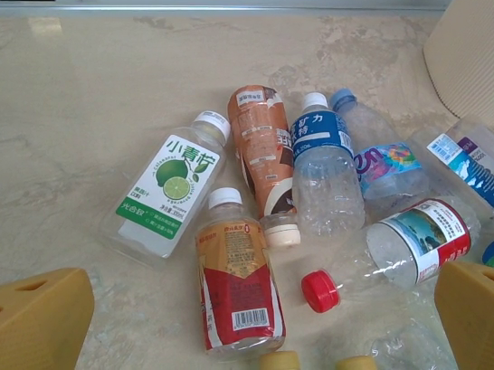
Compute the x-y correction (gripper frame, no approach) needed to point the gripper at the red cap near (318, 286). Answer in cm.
You'd move 4.8cm to the right and 15.5cm down.

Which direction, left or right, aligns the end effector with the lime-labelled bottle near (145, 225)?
The lime-labelled bottle near (145, 225)? left.

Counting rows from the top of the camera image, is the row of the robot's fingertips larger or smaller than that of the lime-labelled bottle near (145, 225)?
The row number is larger for the robot's fingertips.

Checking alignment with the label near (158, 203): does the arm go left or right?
It's left for the label near (158, 203).

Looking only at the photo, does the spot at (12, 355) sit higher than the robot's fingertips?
No.

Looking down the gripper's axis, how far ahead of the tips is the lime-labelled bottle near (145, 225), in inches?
Looks like 6.1in.

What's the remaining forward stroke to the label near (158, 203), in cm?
Close to 17.6cm.

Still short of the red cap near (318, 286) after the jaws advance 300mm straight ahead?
No.

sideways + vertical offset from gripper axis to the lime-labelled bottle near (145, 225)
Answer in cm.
Move 9.1cm to the left and 10.5cm down.

